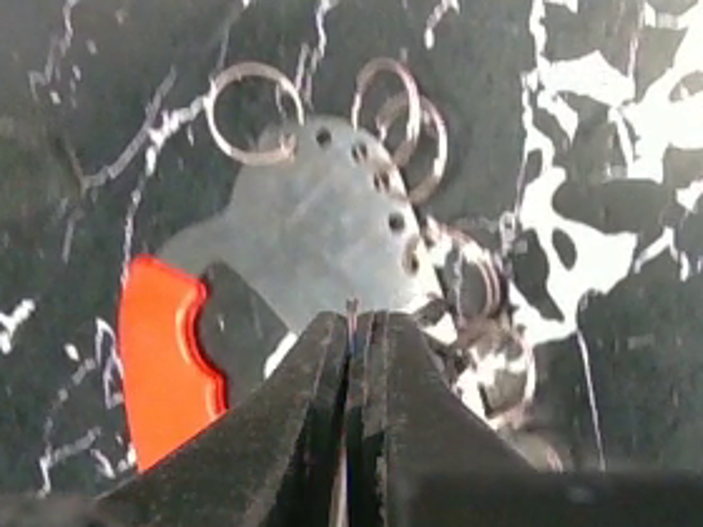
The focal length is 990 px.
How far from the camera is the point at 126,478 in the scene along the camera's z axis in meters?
0.255

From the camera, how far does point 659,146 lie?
20.3 centimetres

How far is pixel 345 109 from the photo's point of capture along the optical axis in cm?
22.8

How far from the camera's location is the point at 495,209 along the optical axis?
217mm

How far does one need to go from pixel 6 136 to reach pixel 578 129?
0.413 feet

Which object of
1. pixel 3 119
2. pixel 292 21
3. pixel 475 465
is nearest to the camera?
pixel 475 465

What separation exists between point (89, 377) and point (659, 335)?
142mm

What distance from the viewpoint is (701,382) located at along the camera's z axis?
0.666 ft

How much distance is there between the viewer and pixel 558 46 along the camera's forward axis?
0.210 meters

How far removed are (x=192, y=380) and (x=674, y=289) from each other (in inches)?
4.52

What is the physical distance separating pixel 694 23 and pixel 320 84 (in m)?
0.085

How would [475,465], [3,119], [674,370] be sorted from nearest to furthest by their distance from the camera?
[475,465], [3,119], [674,370]

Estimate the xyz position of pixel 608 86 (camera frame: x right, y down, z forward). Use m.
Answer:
(0.055, -0.038, 0.206)

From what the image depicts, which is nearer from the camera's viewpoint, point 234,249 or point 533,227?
point 533,227

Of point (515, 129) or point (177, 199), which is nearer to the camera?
point (515, 129)

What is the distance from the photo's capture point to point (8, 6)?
261 mm

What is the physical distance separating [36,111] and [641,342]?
0.162m

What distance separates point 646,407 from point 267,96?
11.2cm

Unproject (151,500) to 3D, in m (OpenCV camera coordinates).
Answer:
(-0.015, 0.018, 0.077)

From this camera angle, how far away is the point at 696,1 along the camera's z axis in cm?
19.9

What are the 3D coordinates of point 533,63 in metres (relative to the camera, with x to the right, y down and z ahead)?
(0.040, -0.044, 0.212)

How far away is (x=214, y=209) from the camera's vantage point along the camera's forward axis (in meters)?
0.243

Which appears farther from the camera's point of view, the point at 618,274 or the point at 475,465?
the point at 618,274
